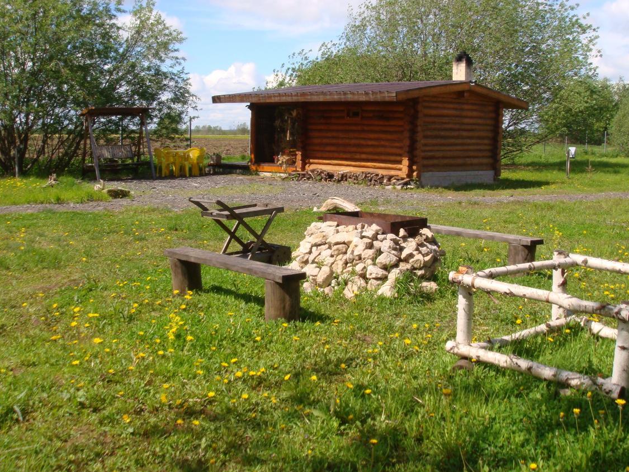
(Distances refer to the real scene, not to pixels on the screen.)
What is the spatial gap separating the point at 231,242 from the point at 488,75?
72.4 feet

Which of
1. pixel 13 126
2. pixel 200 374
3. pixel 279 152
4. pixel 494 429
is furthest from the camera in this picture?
pixel 279 152

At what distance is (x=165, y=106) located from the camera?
2435 centimetres

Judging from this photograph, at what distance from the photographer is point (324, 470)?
2.99 m

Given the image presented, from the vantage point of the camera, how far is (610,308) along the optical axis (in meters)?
3.25

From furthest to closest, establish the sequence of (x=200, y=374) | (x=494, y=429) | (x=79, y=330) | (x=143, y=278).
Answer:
(x=143, y=278), (x=79, y=330), (x=200, y=374), (x=494, y=429)

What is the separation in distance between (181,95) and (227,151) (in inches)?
485

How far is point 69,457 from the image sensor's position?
3.09m

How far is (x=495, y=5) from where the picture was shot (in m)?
28.4

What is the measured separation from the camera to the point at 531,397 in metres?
3.57

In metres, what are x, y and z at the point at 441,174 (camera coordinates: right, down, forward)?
(3.65, -1.77, 18.17)

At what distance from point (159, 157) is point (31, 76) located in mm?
4548

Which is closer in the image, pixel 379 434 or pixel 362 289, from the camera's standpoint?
pixel 379 434

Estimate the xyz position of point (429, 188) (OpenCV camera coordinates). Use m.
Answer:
(3.12, -1.30, 17.21)

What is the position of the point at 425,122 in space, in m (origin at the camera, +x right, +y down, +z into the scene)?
(3.07, -3.14, 17.50)

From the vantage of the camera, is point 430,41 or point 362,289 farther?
point 430,41

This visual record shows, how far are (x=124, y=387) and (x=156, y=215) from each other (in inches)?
319

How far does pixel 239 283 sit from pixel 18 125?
50.8 feet

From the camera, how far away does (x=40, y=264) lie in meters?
7.50

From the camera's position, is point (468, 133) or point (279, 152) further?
point (279, 152)

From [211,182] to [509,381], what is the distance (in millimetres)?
15653

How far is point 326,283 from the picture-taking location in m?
6.12

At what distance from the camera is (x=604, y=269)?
4593 millimetres
